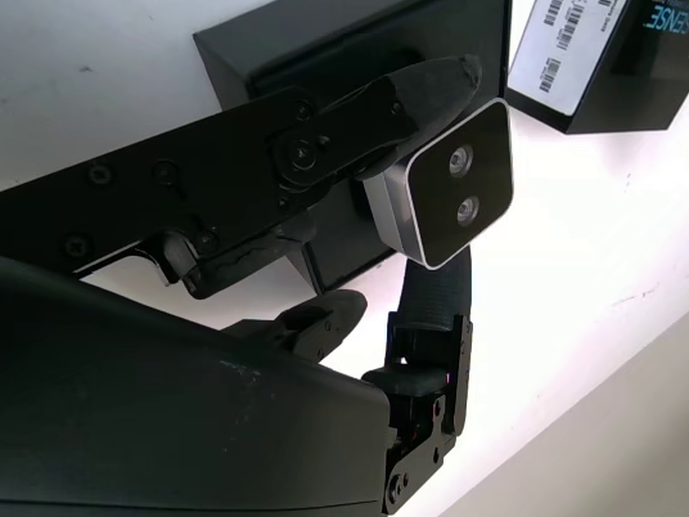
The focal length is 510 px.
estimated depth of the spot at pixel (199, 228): 8.2 cm
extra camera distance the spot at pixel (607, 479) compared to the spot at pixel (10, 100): 81.4 cm
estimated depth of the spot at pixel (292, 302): 23.7 cm
